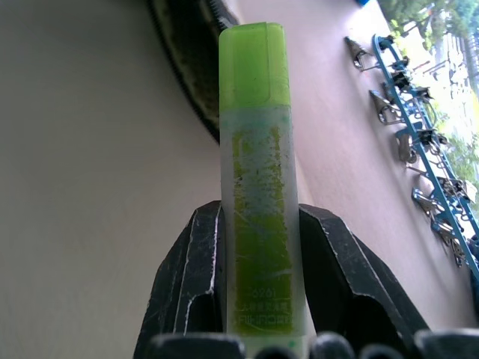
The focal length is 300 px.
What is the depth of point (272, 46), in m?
0.092
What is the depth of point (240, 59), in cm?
9.3
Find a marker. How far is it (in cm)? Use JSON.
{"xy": [265, 295], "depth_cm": 7.8}
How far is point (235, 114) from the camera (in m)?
0.091
